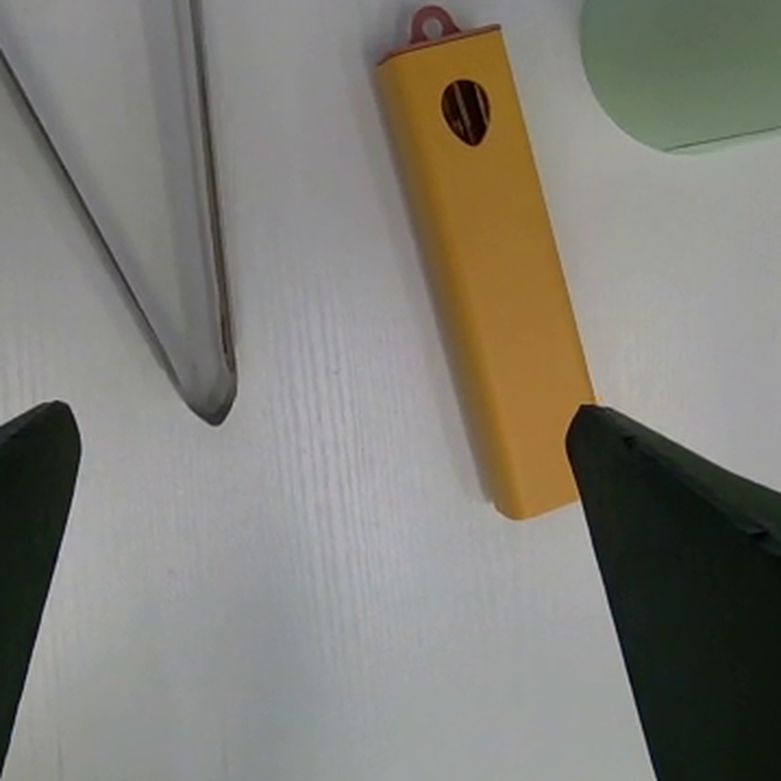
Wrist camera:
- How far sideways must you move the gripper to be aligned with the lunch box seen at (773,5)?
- It's 13.7 cm to the right.
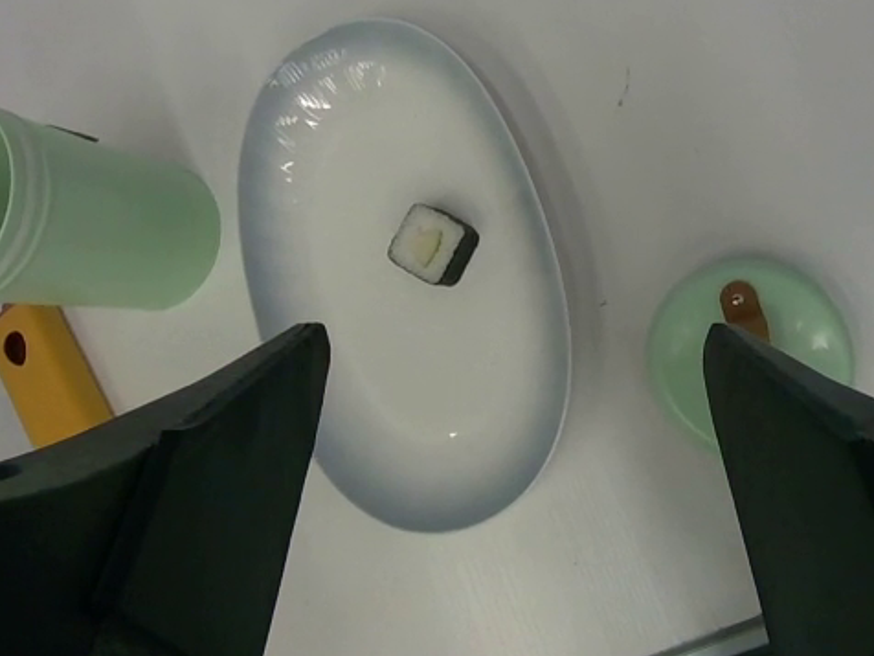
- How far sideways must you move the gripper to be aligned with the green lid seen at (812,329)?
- It's 15.2 cm to the right.
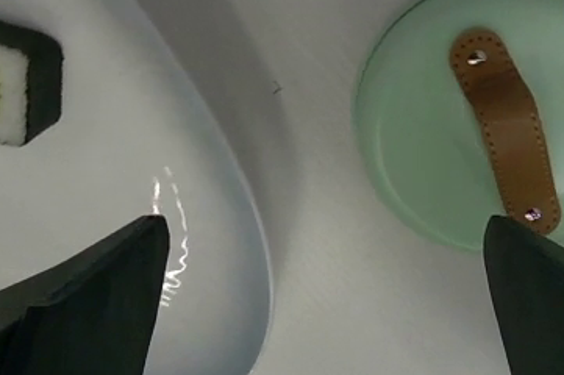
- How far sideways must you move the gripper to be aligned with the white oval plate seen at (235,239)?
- It's 3.7 cm to the left.
